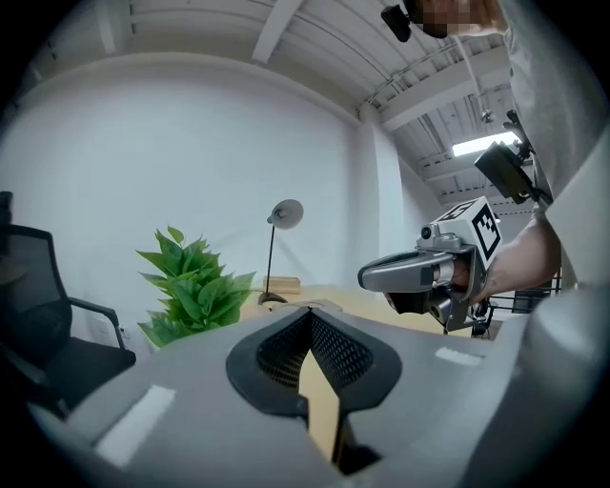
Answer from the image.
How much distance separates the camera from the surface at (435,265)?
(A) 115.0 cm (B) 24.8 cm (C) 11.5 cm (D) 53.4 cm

C

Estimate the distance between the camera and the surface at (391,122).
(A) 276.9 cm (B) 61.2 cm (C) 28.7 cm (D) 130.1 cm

D

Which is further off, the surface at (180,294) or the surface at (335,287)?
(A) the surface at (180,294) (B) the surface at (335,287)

B

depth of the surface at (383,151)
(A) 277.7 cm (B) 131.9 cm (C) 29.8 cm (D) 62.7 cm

B

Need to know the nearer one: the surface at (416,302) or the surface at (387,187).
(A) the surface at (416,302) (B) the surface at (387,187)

A

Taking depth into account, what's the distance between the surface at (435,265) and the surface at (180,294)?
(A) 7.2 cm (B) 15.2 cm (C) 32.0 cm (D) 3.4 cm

C

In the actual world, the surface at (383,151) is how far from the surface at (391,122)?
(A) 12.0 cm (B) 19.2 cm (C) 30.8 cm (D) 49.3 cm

D

